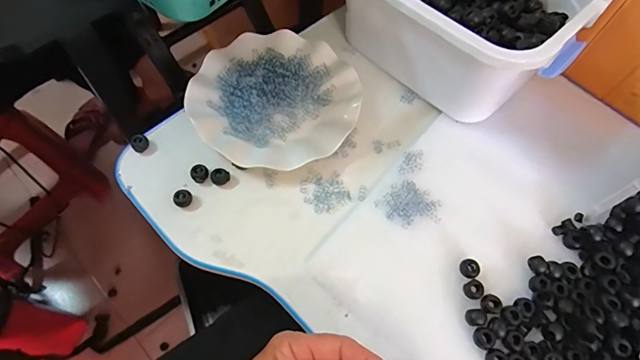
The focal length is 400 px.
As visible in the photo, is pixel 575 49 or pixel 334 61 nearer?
pixel 575 49

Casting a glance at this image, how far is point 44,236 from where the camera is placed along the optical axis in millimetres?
959

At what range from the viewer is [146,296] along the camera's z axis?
39.60 inches

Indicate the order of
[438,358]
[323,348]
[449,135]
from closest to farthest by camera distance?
[323,348] → [438,358] → [449,135]

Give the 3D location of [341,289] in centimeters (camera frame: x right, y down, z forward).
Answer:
(2.0, 10.2, 37.1)

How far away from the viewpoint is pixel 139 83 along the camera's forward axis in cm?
103.3

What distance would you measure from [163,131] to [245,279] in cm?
18.9

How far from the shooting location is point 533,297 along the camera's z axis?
0.360 meters

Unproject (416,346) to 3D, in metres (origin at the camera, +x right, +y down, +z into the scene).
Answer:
(0.084, 0.144, 0.345)

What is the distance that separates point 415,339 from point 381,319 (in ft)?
0.106

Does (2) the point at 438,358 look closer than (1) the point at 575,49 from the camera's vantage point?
Yes

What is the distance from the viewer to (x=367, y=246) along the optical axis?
1.264 ft

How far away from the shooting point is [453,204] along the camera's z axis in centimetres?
40.4

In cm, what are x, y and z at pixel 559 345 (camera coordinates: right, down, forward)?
(20.5, 14.2, 34.1)

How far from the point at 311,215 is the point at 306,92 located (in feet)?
0.490

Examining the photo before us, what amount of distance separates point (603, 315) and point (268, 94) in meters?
0.384

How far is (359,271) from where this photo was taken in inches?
14.82

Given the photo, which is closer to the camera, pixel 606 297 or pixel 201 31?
pixel 606 297

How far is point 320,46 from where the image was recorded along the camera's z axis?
0.476 m

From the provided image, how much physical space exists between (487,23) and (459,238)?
0.207 metres

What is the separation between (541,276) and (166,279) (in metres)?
0.906

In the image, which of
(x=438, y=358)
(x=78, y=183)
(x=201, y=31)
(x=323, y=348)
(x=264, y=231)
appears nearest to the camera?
(x=323, y=348)

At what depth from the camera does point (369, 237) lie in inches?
15.29
